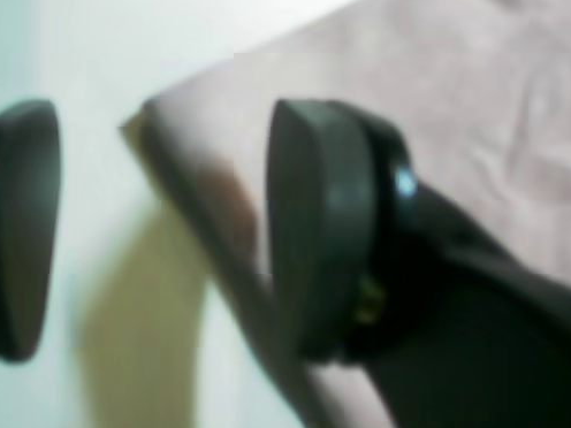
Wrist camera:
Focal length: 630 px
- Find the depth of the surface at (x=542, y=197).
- Approximately 0.168 m
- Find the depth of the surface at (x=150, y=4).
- Approximately 0.153 m
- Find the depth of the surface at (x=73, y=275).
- Approximately 0.151 m
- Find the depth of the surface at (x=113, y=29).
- Approximately 0.152 m
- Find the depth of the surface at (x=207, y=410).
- Approximately 0.157 m
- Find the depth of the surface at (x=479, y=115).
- Approximately 0.165 m
